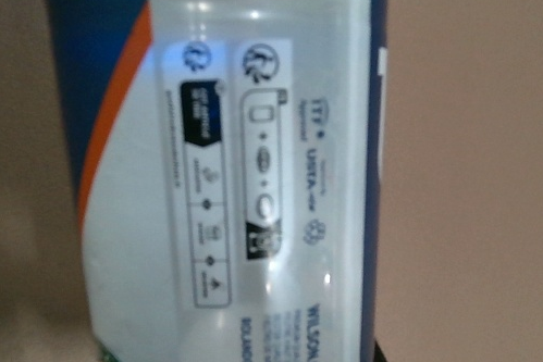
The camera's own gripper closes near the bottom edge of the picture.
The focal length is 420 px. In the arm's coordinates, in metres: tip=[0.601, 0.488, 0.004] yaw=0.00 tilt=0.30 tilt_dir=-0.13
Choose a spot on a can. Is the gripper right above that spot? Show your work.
Can: at (222, 60)
Where the gripper would land: (248, 345)
Error right in the image ≈ -0.022 m
Error up in the image ≈ 0.097 m
Image right, in the arm's axes = (cos(yaw), sin(yaw)) = (cos(0.00), sin(0.00)) = (1.000, 0.000)
Image up, in the arm's axes = (-sin(yaw), cos(yaw)) = (0.000, 1.000)
Move = error right × image right + error up × image up = -0.022 × (1.000, 0.000) + 0.097 × (0.000, 1.000) = (-0.022, 0.097) m
Target = tip + move = (0.601, 0.488) + (-0.022, 0.097) = (0.579, 0.585) m
Length of the move = √((-0.022)² + 0.097²) = 0.099 m
Lined up (within 0.02 m)? 0.099 ≥ 0.02, so no
